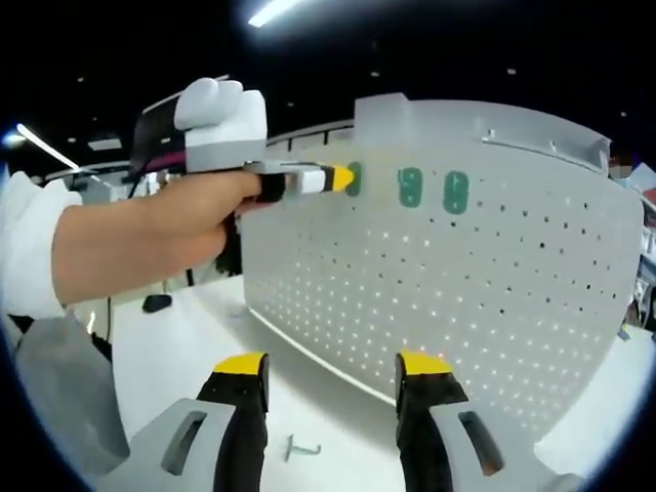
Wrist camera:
From the white perforated mounting plate seen at (472, 308) to the white table seen at (175, 337) it is 0.541m.
The white table seen at (175, 337) has a depth from the camera of 0.364m.
In this image, the depth of the white perforated mounting plate seen at (472, 308) is roughly 0.195m.
